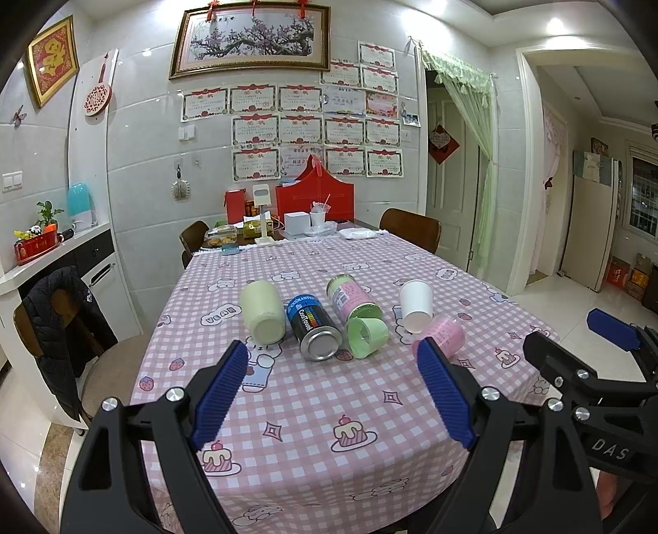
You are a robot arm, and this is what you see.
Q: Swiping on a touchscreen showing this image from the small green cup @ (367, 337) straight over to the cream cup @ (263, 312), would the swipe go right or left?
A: left
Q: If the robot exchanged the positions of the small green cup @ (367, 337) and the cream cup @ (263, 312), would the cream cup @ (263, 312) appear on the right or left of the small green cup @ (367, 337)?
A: right
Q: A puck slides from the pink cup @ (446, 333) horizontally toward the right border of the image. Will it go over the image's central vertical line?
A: no
